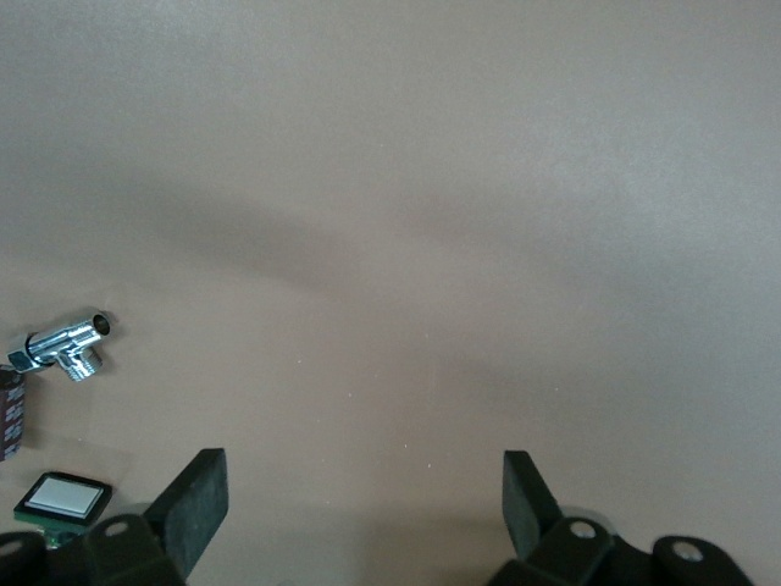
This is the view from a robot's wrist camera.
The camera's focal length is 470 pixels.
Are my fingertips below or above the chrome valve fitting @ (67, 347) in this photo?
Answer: below
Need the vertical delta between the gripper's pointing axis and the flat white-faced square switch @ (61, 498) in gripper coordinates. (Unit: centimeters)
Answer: down by 9.6
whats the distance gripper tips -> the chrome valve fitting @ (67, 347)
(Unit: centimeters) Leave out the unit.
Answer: 23.7
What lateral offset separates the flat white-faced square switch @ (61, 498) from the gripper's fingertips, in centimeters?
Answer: left by 22.8
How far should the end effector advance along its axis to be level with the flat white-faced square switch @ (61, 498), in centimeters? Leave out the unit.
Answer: 16.3
